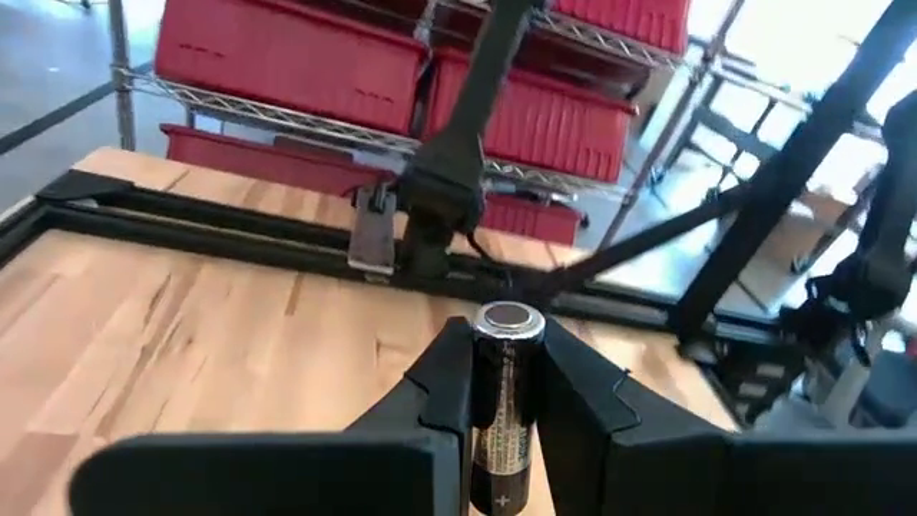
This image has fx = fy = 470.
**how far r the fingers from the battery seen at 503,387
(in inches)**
0.8

